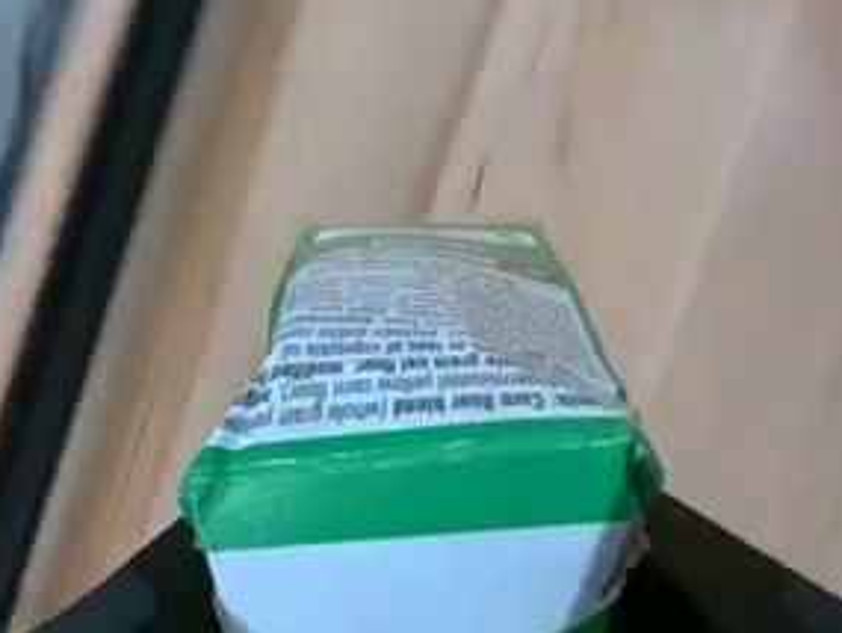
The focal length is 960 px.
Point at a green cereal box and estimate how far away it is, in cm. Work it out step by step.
Location: (415, 468)
Endpoints: (193, 538), (642, 538)
Apparent size = 642 − 193 = 449 px
True size ≈ 3.0 cm
Depth = focal length × true size / apparent size = 960 × 3.0 / 449 = 6.4 cm
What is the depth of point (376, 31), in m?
0.31
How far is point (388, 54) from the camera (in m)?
0.31
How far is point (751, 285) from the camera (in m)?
0.30
